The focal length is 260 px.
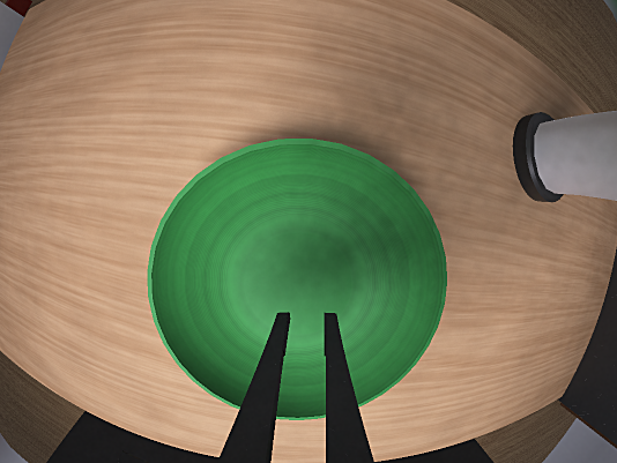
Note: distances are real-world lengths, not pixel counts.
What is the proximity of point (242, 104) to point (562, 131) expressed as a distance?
24.9cm

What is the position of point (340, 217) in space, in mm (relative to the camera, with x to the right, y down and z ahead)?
(20, -9, 163)

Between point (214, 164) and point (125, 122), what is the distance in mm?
107

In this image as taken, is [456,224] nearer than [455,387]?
Yes

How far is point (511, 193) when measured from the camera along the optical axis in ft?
0.591

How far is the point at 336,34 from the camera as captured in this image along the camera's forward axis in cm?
15.2

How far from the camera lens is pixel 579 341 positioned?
0.761 feet

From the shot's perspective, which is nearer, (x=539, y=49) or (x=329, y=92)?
(x=329, y=92)

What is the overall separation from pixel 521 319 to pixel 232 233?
0.298 m

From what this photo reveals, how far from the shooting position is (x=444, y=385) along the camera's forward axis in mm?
201

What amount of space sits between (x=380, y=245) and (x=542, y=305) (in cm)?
24.1

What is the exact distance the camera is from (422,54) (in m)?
0.158

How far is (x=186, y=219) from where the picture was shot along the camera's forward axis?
0.439ft

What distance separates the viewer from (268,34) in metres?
0.149

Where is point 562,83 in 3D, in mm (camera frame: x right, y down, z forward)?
(318, -188, 170)

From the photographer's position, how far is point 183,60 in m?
0.146
